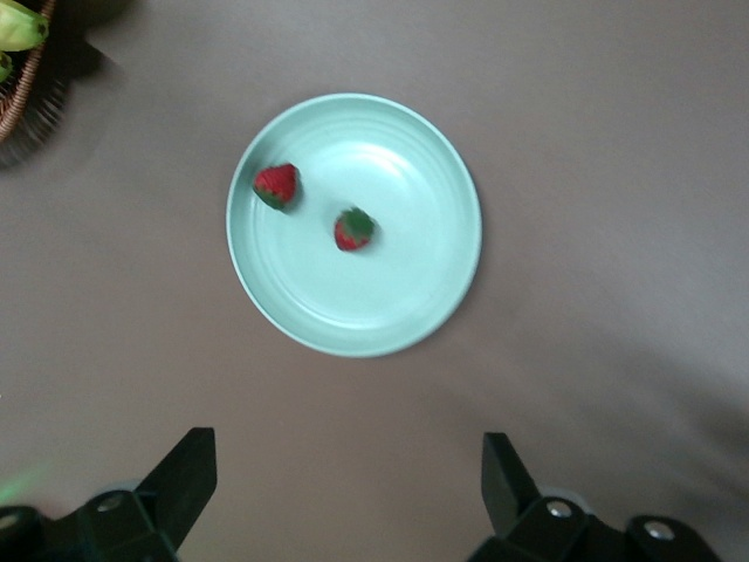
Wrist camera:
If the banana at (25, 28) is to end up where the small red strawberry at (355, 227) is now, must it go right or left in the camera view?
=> right
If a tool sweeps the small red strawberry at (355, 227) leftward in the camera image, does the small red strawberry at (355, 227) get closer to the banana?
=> yes
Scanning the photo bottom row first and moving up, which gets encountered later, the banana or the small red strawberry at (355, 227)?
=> the banana
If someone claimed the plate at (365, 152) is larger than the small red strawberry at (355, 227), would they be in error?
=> no
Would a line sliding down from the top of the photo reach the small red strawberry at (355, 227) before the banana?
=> no
